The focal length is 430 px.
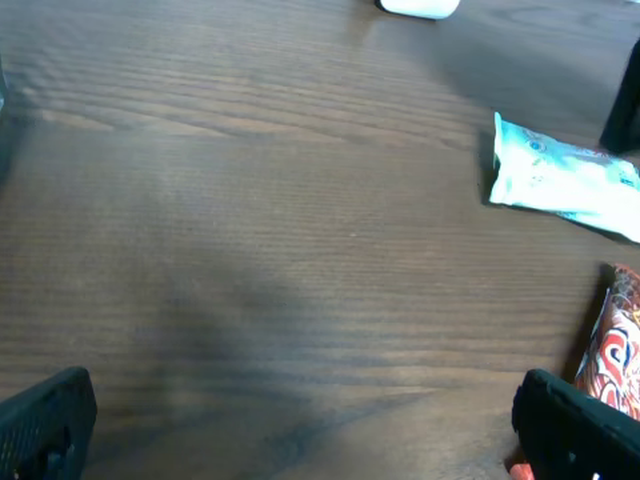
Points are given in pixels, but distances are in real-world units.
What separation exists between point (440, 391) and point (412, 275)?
6.9 centimetres

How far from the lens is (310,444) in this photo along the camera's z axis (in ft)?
0.63

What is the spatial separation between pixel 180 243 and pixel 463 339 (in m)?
0.17

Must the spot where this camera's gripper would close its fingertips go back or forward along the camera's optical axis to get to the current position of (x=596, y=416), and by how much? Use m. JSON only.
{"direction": "back", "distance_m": 0.023}

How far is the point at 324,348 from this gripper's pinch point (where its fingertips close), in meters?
0.13

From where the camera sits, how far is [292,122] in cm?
32.0

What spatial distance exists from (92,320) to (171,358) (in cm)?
4.2

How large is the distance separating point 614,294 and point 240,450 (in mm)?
229

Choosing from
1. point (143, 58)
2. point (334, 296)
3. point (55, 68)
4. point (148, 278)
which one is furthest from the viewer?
point (143, 58)

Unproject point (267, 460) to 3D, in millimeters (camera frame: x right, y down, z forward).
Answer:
(-23, 95, 185)

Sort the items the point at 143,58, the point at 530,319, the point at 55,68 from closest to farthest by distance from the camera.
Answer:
the point at 530,319 → the point at 55,68 → the point at 143,58

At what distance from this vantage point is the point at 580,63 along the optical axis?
19.23 inches

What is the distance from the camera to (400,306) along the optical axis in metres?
0.25

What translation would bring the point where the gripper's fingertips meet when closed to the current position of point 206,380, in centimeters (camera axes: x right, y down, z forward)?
(-4.8, 3.1, 10.3)

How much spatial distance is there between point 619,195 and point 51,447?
355 millimetres

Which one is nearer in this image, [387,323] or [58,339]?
[58,339]

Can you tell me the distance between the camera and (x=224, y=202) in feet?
0.86

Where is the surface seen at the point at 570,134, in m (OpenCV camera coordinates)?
(0.223, -0.095, 0.395)

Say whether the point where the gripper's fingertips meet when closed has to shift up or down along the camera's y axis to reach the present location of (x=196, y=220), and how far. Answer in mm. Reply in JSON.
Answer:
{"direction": "up", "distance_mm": 45}

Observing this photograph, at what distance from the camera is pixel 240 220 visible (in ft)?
0.84

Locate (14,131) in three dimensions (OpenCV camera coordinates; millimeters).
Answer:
(-187, -67, 254)

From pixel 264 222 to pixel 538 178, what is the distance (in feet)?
0.63

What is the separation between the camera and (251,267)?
239 mm

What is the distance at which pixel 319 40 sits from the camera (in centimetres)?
39.5

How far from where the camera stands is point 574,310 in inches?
10.86

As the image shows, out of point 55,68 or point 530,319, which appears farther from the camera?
point 55,68

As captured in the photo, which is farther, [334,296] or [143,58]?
[143,58]
